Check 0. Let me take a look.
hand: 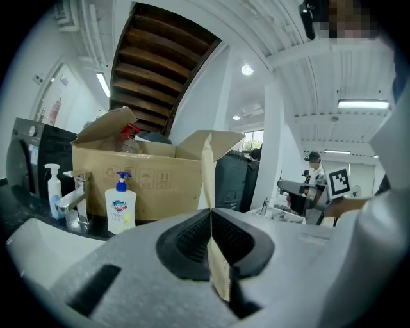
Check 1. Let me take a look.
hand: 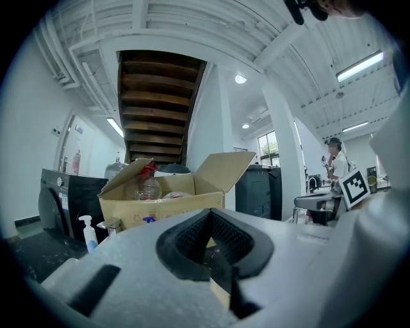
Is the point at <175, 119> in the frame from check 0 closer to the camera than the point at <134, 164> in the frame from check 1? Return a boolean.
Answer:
False
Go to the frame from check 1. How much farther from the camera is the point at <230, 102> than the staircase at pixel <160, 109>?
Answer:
2.9 metres.
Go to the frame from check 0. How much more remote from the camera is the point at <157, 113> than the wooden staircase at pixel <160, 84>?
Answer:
0.5 metres.
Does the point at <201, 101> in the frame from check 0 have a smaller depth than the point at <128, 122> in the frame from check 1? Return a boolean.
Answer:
True
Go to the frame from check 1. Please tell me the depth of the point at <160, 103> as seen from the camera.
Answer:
1.4 metres.
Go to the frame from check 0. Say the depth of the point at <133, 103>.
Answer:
1.3 metres.
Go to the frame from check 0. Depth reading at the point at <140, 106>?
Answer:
1.4 metres.
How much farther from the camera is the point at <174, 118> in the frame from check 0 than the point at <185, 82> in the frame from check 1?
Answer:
0.7 metres.
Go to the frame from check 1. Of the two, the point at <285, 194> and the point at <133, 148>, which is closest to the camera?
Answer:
The point at <285, 194>.
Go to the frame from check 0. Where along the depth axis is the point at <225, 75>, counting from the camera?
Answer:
0.7 metres.
